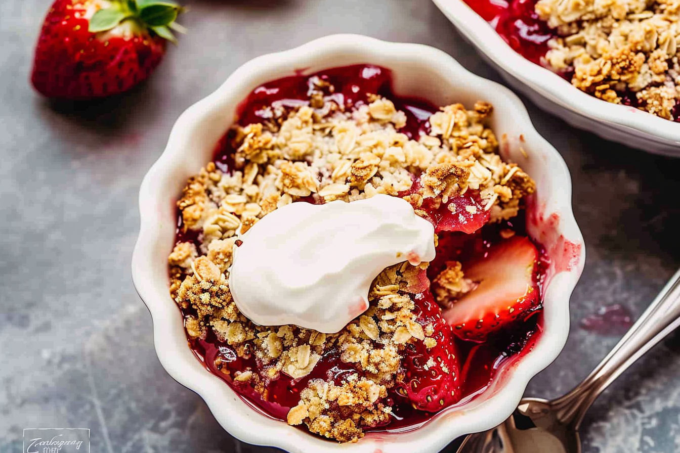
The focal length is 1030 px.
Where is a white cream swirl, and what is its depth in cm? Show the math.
Location: (323, 260)
Edge pixels: (231, 292), (427, 221)
Size in pixels = sqrt((427 - 231)**2 + (292 - 221)**2) = 208 px
Physical size ~ 5.0 cm
Depth = focal length * physical size / size in pixels = 1030 * 5.0 / 208 = 24.8 cm
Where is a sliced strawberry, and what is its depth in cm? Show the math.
Location: (430, 362)
Edge pixels: (428, 291), (430, 411)
Size in pixels = sqrt((430 - 428)**2 + (411 - 291)**2) = 120 px
Physical size ~ 3.0 cm
Depth = focal length * physical size / size in pixels = 1030 * 3.0 / 120 = 25.8 cm
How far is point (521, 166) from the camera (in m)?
0.275
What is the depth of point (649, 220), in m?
0.307
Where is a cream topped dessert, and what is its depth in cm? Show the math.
Location: (345, 238)
Edge pixels: (187, 181), (538, 333)
Size in pixels = sqrt((538 - 187)**2 + (333 - 181)**2) = 382 px
Physical size ~ 9.6 cm
Depth = focal length * physical size / size in pixels = 1030 * 9.6 / 382 = 25.9 cm
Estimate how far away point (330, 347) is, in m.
0.254
